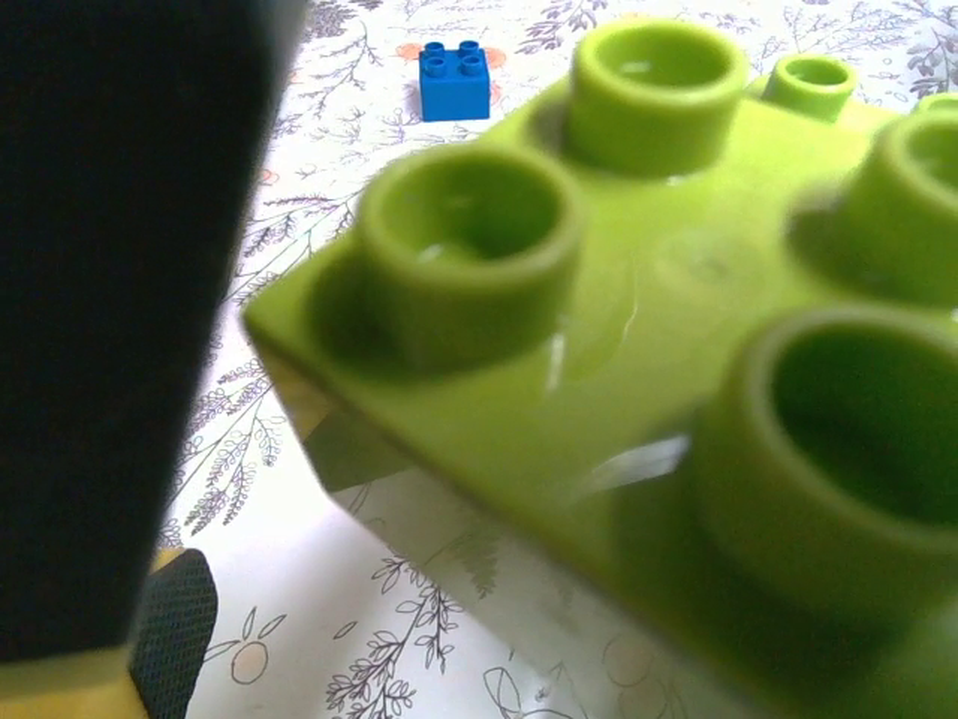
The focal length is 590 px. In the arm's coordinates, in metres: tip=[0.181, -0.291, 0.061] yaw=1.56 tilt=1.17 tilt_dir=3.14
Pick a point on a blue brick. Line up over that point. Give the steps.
Blue brick: at (454, 80)
Going straight down, the gripper lands at: (498, 654)
Error right in the image ≈ -0.015 m
Error up in the image ≈ 0.229 m
Image right, in the arm's axes = (cos(yaw), sin(yaw)) = (cos(1.56), sin(1.56)) = (0.011, 1.000)
Image up, in the arm's axes = (-sin(yaw), cos(yaw)) = (-1.000, 0.011)
Move = error right · image right + error up · image up = -0.015 · (0.011, 1.000) + 0.229 · (-1.000, 0.011) = (-0.229, -0.012) m
Goal = tip + move = (0.181, -0.291) + (-0.229, -0.012) = (-0.048, -0.303) m
Length of the move = √((-0.229)² + (-0.012)²) = 0.229 m
Lined up before moving (within 0.02 m)? 0.229 ≥ 0.02, so no
